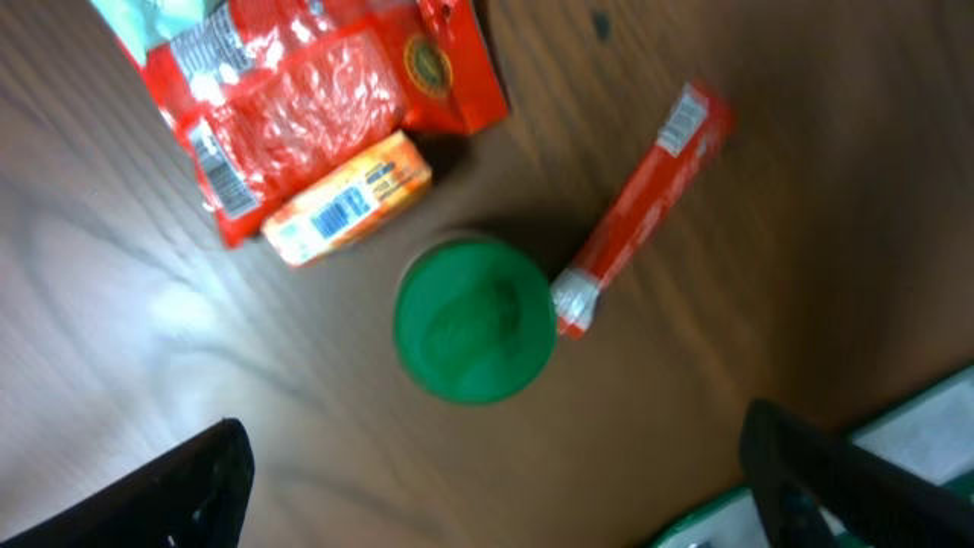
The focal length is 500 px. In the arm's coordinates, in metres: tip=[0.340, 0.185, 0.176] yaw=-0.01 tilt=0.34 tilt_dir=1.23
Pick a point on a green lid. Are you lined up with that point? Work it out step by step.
Green lid: at (475, 309)
Where the gripper would land: (456, 339)
Offset right in the picture ≈ 0.008 m
Offset up in the picture ≈ 0.011 m
Picture right, in the arm's axes = (cos(yaw), sin(yaw)) = (cos(-0.01), sin(-0.01)) = (1.000, -0.010)
Picture up, in the arm's axes = (-sin(yaw), cos(yaw)) = (0.010, 1.000)
Move = offset right × picture right + offset up × picture up = 0.008 × (1.000, -0.010) + 0.011 × (0.010, 1.000) = (0.008, 0.011) m
Target = tip + move = (0.340, 0.185) + (0.008, 0.011) = (0.348, 0.196) m
Length of the move = √(0.008² + 0.011²) = 0.014 m
Lined up (within 0.02 m)? 0.014 < 0.02, so yes
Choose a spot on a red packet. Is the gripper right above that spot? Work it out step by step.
Red packet: at (694, 131)
Where the gripper would land: (456, 339)
Offset right in the picture ≈ 0.136 m
Offset up in the picture ≈ 0.093 m
Picture right, in the arm's axes = (cos(yaw), sin(yaw)) = (cos(-0.01), sin(-0.01)) = (1.000, -0.010)
Picture up, in the arm's axes = (-sin(yaw), cos(yaw)) = (0.010, 1.000)
Move = offset right × picture right + offset up × picture up = 0.136 × (1.000, -0.010) + 0.093 × (0.010, 1.000) = (0.137, 0.092) m
Target = tip + move = (0.340, 0.185) + (0.137, 0.092) = (0.477, 0.277) m
Length of the move = √(0.137² + 0.092²) = 0.165 m
Lined up (within 0.02 m)? 0.165 ≥ 0.02, so no
